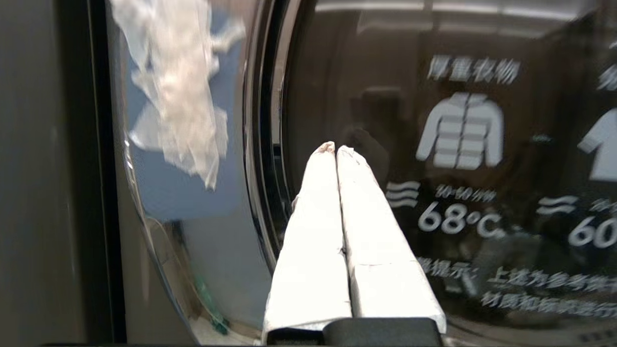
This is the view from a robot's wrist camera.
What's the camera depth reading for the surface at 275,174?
That's 16.4 centimeters.

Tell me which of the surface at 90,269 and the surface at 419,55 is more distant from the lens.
It's the surface at 90,269.

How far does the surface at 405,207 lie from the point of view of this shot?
16.6 centimeters, roughly.

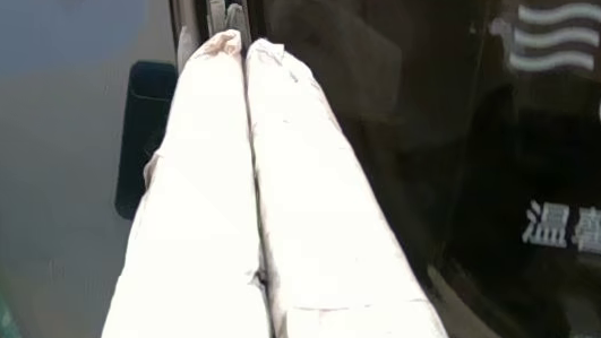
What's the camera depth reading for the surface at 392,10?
That's 15.7 centimeters.

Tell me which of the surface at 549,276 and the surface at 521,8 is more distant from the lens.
It's the surface at 549,276.

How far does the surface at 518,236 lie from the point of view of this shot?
17.9 centimeters, roughly.

